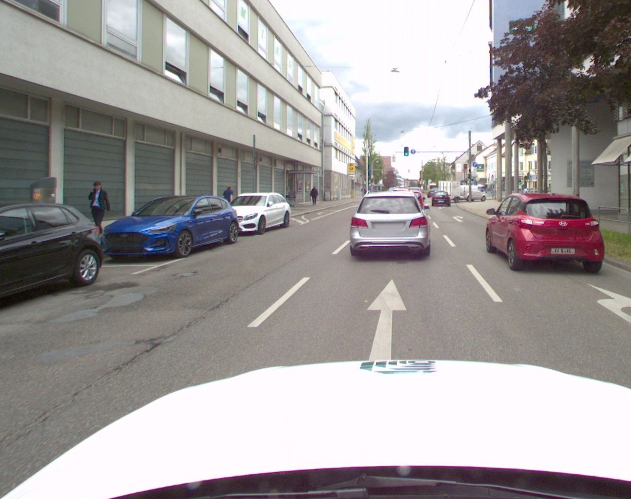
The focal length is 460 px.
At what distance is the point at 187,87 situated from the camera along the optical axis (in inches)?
735

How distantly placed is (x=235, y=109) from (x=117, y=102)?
1015 cm

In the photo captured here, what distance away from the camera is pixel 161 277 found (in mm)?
9049

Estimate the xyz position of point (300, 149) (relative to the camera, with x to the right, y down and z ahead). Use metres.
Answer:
(-1.10, -8.11, 37.83)

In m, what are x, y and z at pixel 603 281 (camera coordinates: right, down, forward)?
(4.83, 0.57, 7.25)

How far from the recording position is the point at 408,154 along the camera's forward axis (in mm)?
48522

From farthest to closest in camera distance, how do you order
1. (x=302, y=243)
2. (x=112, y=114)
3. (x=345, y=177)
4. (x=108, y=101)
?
1. (x=345, y=177)
2. (x=112, y=114)
3. (x=108, y=101)
4. (x=302, y=243)

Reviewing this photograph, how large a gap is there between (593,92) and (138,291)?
12104 mm

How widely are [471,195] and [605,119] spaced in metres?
22.4

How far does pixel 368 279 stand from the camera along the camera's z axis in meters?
7.96

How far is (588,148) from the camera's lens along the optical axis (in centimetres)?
2645

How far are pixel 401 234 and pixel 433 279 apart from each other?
2028 millimetres

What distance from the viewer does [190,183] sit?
21.8 meters

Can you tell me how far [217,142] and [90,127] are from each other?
9.27 m

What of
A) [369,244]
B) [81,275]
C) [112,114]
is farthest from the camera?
[112,114]

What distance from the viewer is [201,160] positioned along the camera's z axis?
74.2 feet

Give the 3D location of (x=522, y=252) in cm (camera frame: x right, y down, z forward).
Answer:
(362, 7, 770)

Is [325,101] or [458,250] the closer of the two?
[458,250]

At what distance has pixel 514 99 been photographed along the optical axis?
1773 centimetres

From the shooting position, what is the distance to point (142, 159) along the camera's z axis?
18.0m

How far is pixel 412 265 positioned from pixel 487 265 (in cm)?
146

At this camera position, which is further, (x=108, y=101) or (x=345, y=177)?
(x=345, y=177)

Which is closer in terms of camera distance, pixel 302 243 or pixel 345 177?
pixel 302 243
